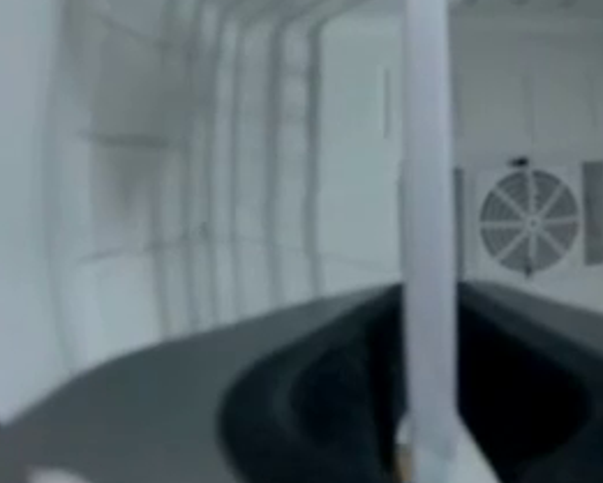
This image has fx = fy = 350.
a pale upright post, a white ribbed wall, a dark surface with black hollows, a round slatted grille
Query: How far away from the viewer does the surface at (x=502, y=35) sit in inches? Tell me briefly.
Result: It's 8 inches away.
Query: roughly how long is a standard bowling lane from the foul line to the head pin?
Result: it's 60 feet, or about 18.3 metres.
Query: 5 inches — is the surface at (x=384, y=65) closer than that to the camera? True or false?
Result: false
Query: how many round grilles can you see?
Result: there's one round grille.
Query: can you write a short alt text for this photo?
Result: a blurry view of a pale upright post in front of a dark surface, with a white ribbed wall and a round grille behind.
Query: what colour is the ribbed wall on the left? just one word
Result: white
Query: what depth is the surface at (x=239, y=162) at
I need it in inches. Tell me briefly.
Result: 11 inches or so.
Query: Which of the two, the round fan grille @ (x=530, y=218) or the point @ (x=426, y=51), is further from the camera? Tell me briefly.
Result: The round fan grille is more distant.
